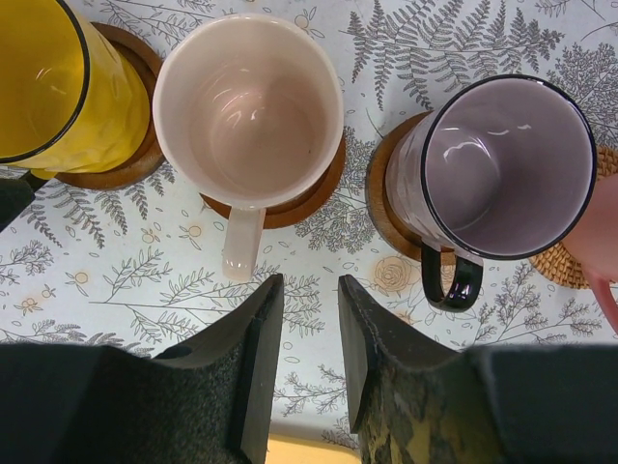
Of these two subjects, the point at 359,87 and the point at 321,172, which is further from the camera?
the point at 359,87

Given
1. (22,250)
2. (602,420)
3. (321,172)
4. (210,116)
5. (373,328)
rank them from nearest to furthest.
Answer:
(602,420), (373,328), (321,172), (210,116), (22,250)

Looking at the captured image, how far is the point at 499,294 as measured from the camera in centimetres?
28.4

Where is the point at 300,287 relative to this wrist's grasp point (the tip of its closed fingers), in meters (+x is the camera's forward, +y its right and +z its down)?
(0.127, -0.008, 0.019)

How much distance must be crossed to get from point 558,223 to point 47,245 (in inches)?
12.66

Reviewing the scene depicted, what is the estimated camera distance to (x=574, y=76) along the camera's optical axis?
275 mm

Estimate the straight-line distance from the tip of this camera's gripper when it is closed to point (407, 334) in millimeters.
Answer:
67

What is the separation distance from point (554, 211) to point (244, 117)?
195 millimetres

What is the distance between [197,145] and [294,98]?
0.231 feet

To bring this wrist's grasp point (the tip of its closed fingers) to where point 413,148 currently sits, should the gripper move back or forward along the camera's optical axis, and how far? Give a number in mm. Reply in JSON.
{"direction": "forward", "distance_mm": 44}

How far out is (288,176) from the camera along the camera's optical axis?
25.9 centimetres

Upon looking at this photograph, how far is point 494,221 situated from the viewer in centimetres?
23.9

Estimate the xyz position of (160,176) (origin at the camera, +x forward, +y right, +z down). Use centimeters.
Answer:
(26.6, -10.7, -4.2)

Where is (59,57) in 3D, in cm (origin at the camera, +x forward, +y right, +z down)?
(22.5, -15.2, -10.8)

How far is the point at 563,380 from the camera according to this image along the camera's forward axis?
0.102 feet

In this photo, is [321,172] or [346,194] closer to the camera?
[321,172]

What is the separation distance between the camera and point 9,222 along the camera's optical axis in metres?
0.181

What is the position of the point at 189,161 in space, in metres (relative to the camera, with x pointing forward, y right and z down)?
(0.186, -0.061, -0.037)

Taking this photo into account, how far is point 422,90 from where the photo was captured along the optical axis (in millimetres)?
270

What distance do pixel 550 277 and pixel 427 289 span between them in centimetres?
12.2

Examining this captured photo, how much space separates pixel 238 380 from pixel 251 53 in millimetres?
176

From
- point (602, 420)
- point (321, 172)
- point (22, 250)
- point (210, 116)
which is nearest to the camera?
point (602, 420)

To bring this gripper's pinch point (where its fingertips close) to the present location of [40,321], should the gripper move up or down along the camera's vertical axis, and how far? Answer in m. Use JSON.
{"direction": "down", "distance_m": 0.043}

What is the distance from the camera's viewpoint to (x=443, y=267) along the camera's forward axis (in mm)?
280

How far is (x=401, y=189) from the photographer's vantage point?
0.216 metres

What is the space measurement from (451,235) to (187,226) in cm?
17.9
